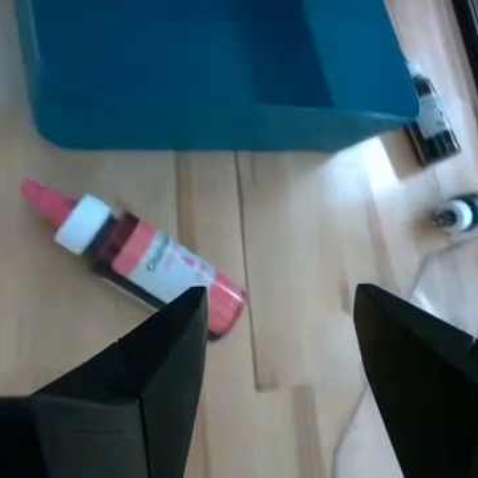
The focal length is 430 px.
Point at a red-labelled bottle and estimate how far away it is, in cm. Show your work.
Pixel: (136, 256)
Opposite edges: (21, 187), (238, 317)
Size in pixels = √((238 - 21)² + (317 - 187)²) = 253 px
Physical size ≈ 11.7 cm
Depth = focal length × physical size / size in pixels = 430 × 11.7 / 253 = 19.9 cm
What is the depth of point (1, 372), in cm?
18.4
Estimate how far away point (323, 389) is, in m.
0.273
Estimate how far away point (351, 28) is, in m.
0.346
